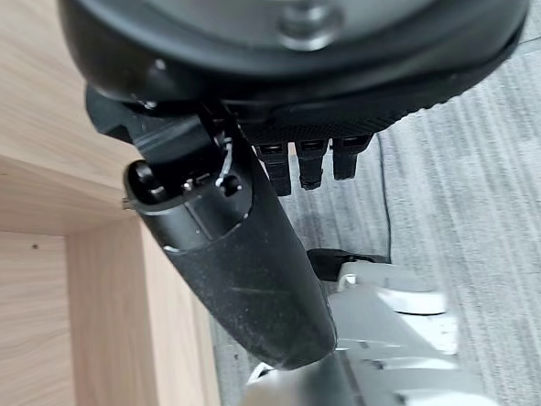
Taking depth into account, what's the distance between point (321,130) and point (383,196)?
~22.9 inches.

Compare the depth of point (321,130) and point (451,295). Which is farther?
Point (451,295).

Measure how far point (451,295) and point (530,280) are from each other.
~5.5 inches.

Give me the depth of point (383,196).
~23.6 inches.

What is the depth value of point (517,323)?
~19.6 inches.

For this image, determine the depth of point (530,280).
~19.9 inches.

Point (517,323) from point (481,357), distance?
~3.7 inches.

